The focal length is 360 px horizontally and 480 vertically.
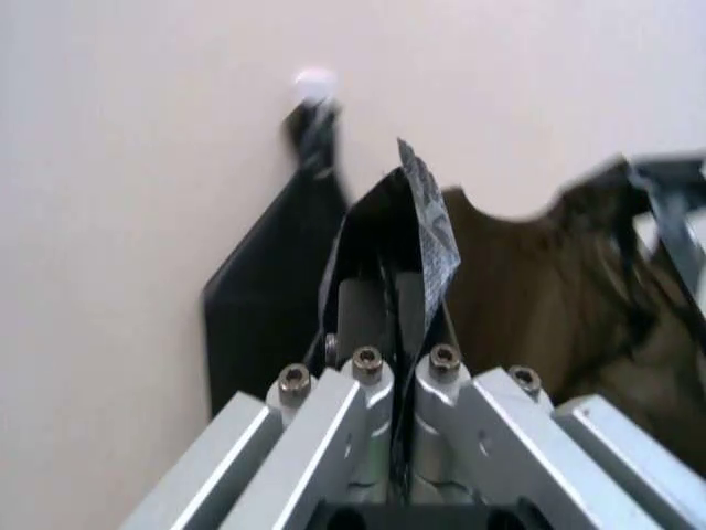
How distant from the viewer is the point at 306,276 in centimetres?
44.6

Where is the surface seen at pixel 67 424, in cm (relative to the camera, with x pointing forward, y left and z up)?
(39.8, 31.6, -13.3)

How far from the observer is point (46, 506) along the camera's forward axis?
1.330 ft

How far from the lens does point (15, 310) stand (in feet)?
1.172

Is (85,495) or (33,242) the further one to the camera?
(85,495)

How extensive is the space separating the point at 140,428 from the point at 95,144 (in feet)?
0.828

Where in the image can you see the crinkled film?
(426, 228)

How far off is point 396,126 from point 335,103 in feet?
0.310

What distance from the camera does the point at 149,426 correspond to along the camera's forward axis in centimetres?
43.7

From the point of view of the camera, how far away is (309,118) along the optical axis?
0.440 m

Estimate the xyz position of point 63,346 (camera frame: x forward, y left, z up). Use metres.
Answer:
(0.381, 0.308, -0.064)

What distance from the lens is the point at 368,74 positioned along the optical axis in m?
0.471

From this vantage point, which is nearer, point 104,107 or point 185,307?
point 104,107

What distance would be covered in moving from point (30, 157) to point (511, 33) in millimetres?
635

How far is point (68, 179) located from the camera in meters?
0.354

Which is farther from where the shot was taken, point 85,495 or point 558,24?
point 558,24

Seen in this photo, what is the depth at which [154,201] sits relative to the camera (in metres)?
0.391
